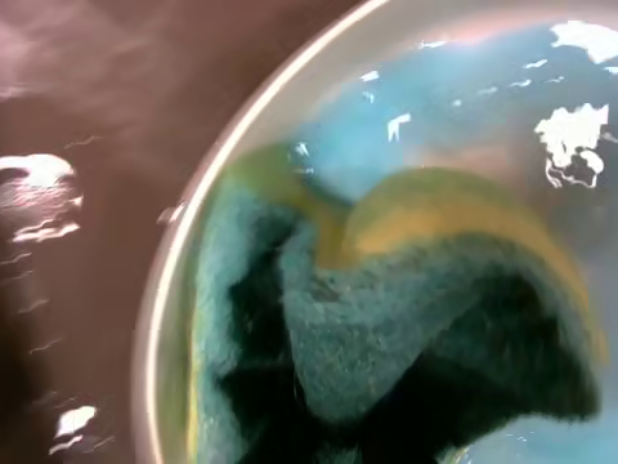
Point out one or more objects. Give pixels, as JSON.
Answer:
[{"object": "green sponge", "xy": [419, 321]}]

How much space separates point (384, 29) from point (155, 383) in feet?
0.308

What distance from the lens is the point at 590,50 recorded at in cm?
8.8

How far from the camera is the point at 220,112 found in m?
0.092

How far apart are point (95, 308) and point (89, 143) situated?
0.037 meters

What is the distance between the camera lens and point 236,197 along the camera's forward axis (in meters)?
0.088

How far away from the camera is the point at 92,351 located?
0.332ft

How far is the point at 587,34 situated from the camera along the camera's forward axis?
0.286 feet

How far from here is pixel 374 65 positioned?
3.45 inches

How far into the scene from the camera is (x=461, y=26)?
0.289ft

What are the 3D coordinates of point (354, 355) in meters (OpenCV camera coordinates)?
(0.008, 0.022, 0.075)

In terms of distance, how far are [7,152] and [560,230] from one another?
0.123 metres

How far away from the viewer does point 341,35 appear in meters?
0.088

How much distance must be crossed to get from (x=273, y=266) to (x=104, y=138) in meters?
0.045

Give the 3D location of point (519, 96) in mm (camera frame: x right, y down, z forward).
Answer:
(47, -31, 90)
